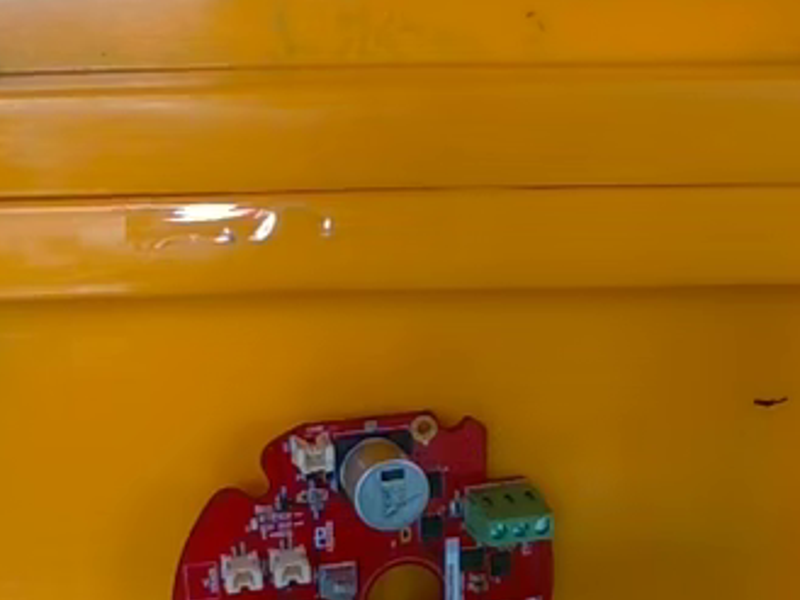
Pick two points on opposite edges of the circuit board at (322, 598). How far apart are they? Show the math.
Physical size ≈ 9.2 cm
Edges: (173, 598), (550, 598)
Apparent size = 550 − 173 = 377 px
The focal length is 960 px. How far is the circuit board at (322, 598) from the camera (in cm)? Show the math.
Depth = focal length × physical size / apparent size = 960 × 9.2 / 377 = 23.4 cm
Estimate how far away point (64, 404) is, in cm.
21.9
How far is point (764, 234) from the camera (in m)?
0.145
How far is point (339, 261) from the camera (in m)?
0.146
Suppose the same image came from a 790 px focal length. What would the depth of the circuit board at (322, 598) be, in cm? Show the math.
Depth = focal length × physical size / apparent size = 790 × 9.2 / 377 = 19.3 cm
